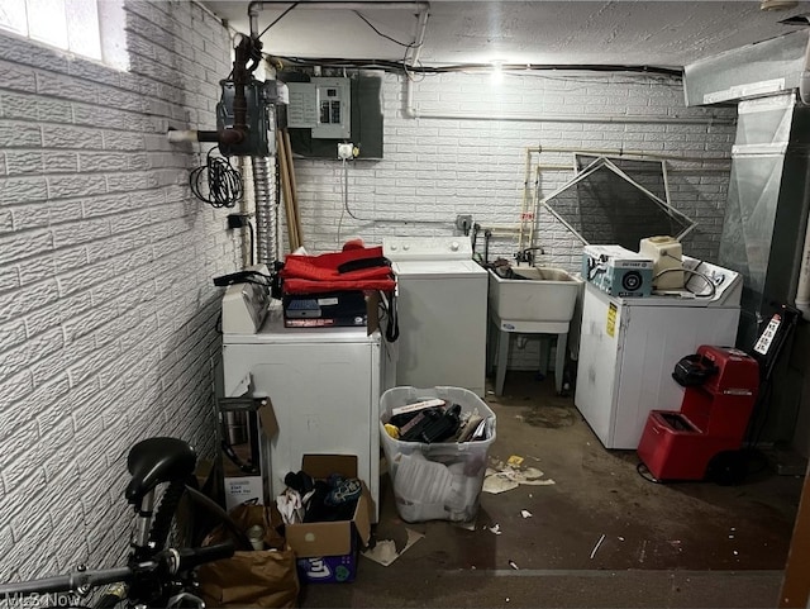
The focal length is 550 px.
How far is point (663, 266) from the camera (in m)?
3.18
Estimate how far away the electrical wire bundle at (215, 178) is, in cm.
256.2
